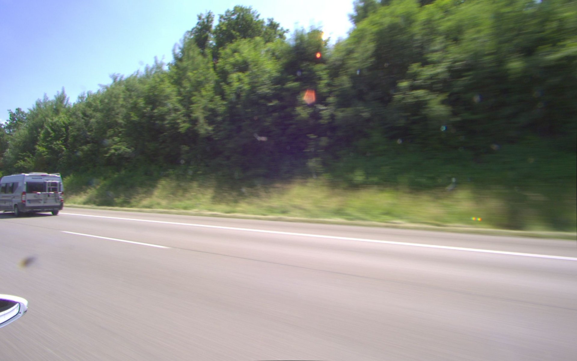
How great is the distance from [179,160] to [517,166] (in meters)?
31.3

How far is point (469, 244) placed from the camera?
839cm

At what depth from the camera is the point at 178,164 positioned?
104 ft

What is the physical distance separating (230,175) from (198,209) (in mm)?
5411

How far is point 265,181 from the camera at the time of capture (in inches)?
872

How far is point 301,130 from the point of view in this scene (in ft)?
76.1

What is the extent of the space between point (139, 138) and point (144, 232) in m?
27.4

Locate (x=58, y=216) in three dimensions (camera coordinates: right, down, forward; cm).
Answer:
(-1267, 163, 1624)

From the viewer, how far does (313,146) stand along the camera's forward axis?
21.2 m

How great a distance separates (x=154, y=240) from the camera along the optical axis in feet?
28.7

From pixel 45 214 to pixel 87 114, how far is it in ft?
139

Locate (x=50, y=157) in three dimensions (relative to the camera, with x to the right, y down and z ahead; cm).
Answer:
(-3714, -432, 4602)

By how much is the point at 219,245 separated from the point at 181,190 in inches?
737

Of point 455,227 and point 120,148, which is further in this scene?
point 120,148

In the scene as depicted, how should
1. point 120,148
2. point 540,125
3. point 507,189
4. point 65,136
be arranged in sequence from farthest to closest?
1. point 65,136
2. point 120,148
3. point 540,125
4. point 507,189

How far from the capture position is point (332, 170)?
2045 centimetres

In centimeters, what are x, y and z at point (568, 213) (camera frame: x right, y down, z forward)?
(1101, 102, 1161)

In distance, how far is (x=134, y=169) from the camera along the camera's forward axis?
118ft

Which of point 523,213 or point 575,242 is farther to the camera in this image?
point 523,213

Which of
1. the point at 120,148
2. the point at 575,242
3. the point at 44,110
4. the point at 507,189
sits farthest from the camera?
the point at 44,110

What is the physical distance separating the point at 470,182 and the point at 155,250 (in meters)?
14.9

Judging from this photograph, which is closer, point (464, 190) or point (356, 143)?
point (464, 190)

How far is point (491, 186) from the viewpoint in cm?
1434
